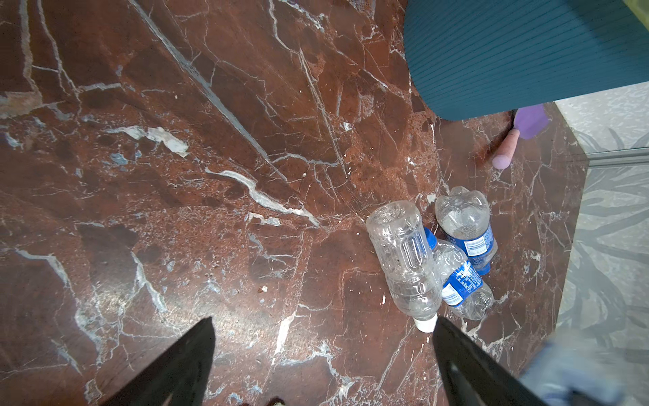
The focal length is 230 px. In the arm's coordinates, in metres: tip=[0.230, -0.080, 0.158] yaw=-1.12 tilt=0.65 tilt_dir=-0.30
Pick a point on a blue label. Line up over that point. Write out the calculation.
Blue label: pixel (463, 284)
Going straight down, the gripper lands at: (250, 256)
Gap right in the picture ≈ 0.277 m
Gap up in the picture ≈ -0.056 m
Picture right, in the arm's axes = (cos(yaw), sin(yaw)) = (cos(-1.12), sin(-1.12)) = (0.436, -0.900)
Picture up, in the arm's axes = (-sin(yaw), cos(yaw)) = (0.900, 0.436)
Move = gap right * picture right + gap up * picture up = 0.277 * (0.436, -0.900) + (-0.056) * (0.900, 0.436) = (0.070, -0.274) m
Goal = tip + move = (0.230, -0.080) + (0.070, -0.274) = (0.300, -0.354) m
Distance to move = sqrt(0.070^2 + (-0.274)^2) = 0.283 m
Lined up before moving (within 0.02 m)? 0.283 >= 0.02, so no
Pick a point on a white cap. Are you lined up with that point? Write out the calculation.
White cap: pixel (424, 324)
Going straight down, the gripper lands at: (250, 256)
Gap right in the picture ≈ 0.208 m
Gap up in the picture ≈ -0.096 m
Picture right, in the arm's axes = (cos(yaw), sin(yaw)) = (cos(-1.12), sin(-1.12)) = (0.436, -0.900)
Picture up, in the arm's axes = (-sin(yaw), cos(yaw)) = (0.900, 0.436)
Move = gap right * picture right + gap up * picture up = 0.208 * (0.436, -0.900) + (-0.096) * (0.900, 0.436) = (0.004, -0.229) m
Goal = tip + move = (0.230, -0.080) + (0.004, -0.229) = (0.234, -0.309) m
Distance to move = sqrt(0.004^2 + (-0.229)^2) = 0.229 m
Lined up (within 0.02 m)? 0.229 >= 0.02, so no
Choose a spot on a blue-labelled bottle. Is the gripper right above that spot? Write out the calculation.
Blue-labelled bottle: pixel (463, 213)
Going straight down, the gripper lands at: (250, 256)
Gap right in the picture ≈ 0.251 m
Gap up in the picture ≈ 0.036 m
Picture right, in the arm's axes = (cos(yaw), sin(yaw)) = (cos(-1.12), sin(-1.12)) = (0.436, -0.900)
Picture up, in the arm's axes = (-sin(yaw), cos(yaw)) = (0.900, 0.436)
Move = gap right * picture right + gap up * picture up = 0.251 * (0.436, -0.900) + 0.036 * (0.900, 0.436) = (0.142, -0.210) m
Goal = tip + move = (0.230, -0.080) + (0.142, -0.210) = (0.372, -0.290) m
Distance to move = sqrt(0.142^2 + (-0.210)^2) = 0.254 m
Lined up (within 0.02 m)? 0.254 >= 0.02, so no
